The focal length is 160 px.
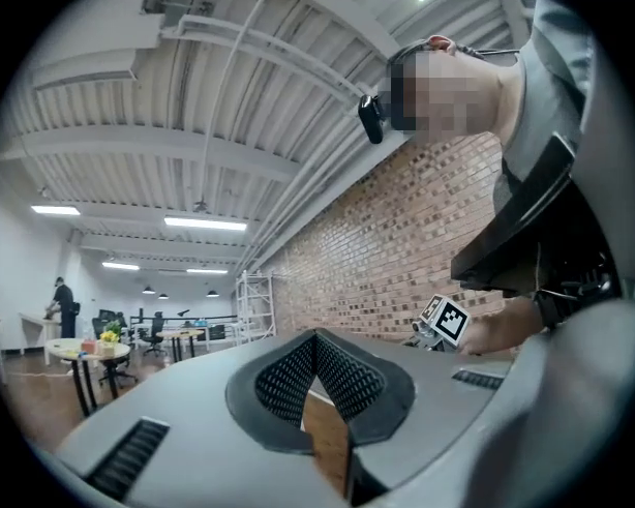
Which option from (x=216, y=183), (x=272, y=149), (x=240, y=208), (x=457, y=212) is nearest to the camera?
(x=457, y=212)

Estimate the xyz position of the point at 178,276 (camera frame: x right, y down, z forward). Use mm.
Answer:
(-4368, 764, 3935)

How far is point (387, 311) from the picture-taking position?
128.5 cm

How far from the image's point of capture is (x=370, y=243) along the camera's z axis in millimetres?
1482

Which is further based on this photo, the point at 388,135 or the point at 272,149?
the point at 272,149

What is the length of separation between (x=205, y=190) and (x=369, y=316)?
9.519 feet

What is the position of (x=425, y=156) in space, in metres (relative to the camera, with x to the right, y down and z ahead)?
(0.920, -0.817, 1.020)

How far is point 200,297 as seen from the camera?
164.02 inches

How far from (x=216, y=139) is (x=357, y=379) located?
2.20 m

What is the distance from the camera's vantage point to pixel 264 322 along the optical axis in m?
3.67

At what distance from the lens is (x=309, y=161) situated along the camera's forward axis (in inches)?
59.86

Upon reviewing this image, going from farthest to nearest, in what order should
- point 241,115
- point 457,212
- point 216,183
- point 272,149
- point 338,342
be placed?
point 216,183 > point 272,149 > point 241,115 > point 457,212 > point 338,342

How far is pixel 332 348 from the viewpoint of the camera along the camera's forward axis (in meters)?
0.09

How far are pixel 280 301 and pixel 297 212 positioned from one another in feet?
5.95

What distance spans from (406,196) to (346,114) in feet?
2.92

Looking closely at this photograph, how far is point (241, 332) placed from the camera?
3.38 meters

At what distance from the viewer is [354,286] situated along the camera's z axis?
1621 millimetres

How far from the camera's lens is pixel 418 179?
3.580ft

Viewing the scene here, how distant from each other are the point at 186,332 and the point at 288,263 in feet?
8.30

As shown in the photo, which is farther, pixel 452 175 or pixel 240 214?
pixel 240 214

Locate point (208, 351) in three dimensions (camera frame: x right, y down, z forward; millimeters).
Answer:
(-3128, 2838, 3564)

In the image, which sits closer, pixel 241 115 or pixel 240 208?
pixel 241 115

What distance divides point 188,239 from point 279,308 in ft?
9.87
